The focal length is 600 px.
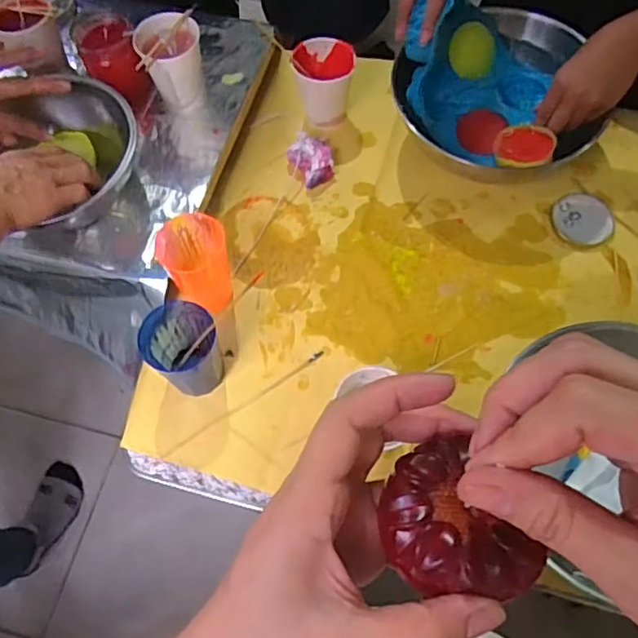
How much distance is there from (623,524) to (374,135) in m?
0.63

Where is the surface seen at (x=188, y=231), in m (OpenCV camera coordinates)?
(-0.131, -0.088, 0.608)

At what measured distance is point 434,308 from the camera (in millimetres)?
652

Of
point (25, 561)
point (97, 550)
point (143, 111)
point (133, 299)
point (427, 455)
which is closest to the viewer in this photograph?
point (427, 455)

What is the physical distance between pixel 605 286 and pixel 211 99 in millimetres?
515

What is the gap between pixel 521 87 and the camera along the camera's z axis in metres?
0.71

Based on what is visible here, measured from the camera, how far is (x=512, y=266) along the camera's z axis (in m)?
0.67

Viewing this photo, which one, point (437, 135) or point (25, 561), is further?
point (25, 561)

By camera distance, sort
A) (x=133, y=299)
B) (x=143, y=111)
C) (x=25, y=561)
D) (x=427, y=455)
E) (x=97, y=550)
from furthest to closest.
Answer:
(x=97, y=550), (x=25, y=561), (x=143, y=111), (x=133, y=299), (x=427, y=455)

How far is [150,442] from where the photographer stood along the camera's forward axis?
1.964ft

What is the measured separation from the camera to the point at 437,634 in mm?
206

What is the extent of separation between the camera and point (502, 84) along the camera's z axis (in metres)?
0.71

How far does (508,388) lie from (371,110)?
0.61 metres

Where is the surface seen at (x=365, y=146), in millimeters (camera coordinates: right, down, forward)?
(57, -213, 746)

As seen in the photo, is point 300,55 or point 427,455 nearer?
point 427,455

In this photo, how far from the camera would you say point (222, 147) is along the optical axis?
69.8 centimetres

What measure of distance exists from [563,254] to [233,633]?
0.58 m

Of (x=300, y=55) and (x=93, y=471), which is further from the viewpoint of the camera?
(x=93, y=471)

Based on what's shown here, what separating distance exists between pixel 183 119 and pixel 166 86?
0.156 ft

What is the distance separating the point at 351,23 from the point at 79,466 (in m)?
1.17

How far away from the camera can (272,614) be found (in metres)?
0.21

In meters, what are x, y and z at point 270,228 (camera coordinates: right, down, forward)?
(-0.056, -0.105, 0.702)

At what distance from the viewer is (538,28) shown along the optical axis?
25.86 inches
